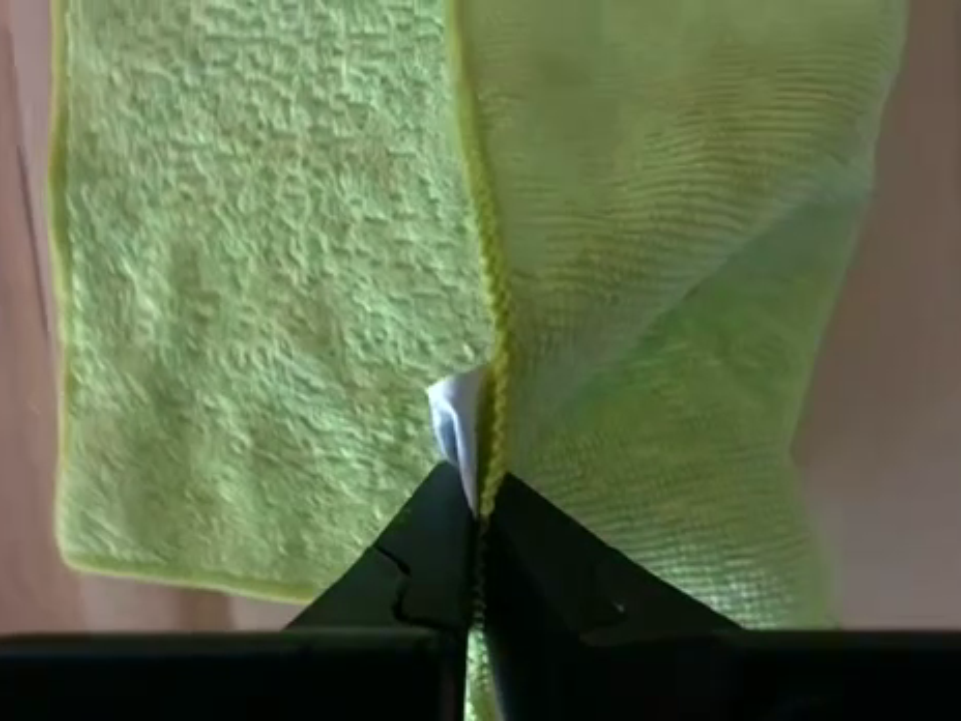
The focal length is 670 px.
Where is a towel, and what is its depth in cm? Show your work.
Location: (396, 193)
Edges: (63, 312), (827, 312)
Size in the image = 827 - 63 = 764 px
Real size: about 17.4 cm
Depth = focal length * real size / size in the image = 670 * 17.4 / 764 = 15.3 cm
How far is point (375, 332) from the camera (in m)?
0.152
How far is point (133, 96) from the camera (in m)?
0.160
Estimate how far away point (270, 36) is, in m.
0.152
